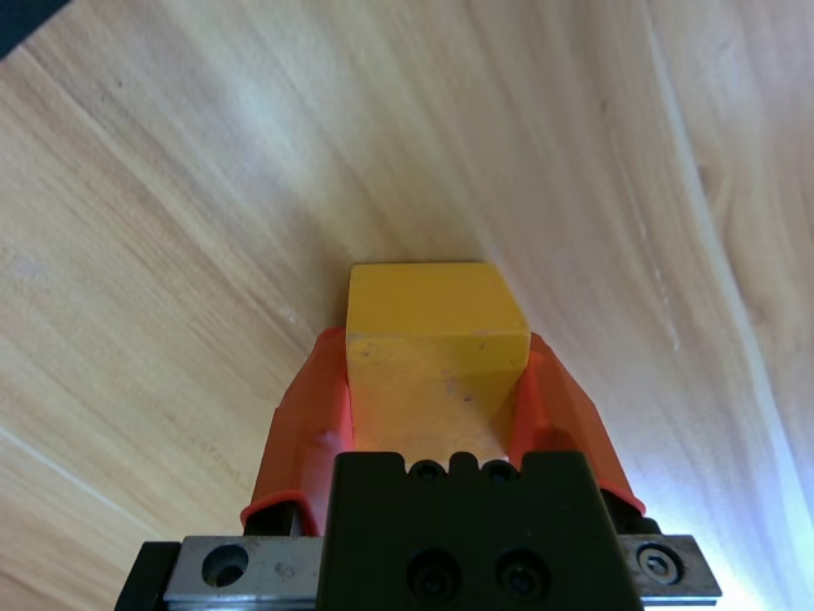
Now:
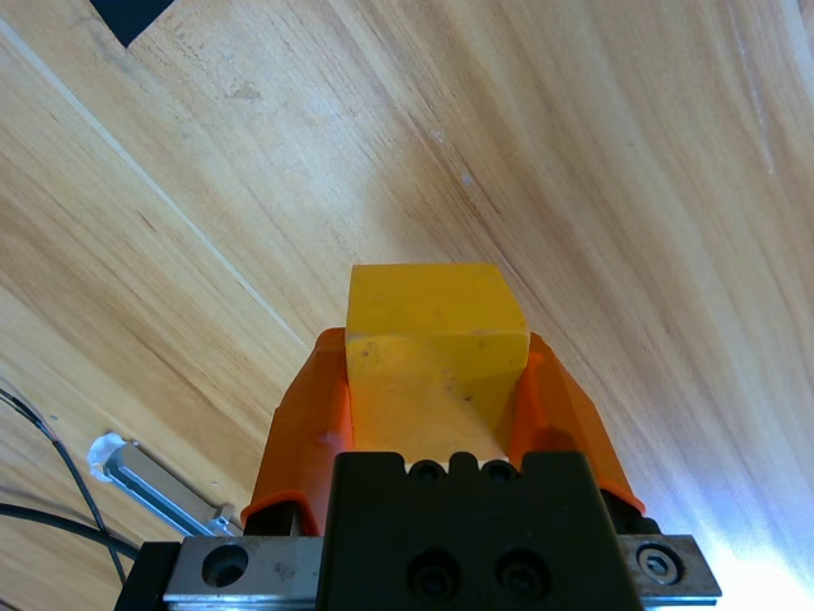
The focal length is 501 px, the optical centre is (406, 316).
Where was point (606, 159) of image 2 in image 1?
hidden
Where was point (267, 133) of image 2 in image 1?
[61, 310]
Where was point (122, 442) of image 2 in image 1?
out of view
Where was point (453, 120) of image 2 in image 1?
[306, 299]
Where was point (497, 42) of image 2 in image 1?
[355, 216]
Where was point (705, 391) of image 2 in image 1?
hidden
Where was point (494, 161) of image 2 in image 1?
hidden
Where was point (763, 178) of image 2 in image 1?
[671, 356]
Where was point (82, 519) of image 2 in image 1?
out of view
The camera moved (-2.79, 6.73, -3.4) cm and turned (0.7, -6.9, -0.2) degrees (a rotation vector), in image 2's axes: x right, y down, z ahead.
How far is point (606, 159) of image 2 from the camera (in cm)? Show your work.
Match in image 1: hidden, so can't triangulate
Estimated depth ≈ 18.4 cm
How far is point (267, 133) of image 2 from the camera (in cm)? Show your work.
Match in image 1: (61, 310)
Lens distortion: small
Without the rotation = (61, 310) rotated by (-0.7, 6.9, 0.2) degrees = (144, 315)
Shift in y = 315 − 133 = 182 px
Pixels from centre = 315 − 316 = -1 px
Depth = (focal length × move down − pixels from centre × move ahead) / shift = (501 × 6.73 − (-1) × (-3.4)) / 182 = (3371.73 − 3.4) / 182 = 3368.33 / 182 = 18.5 cm
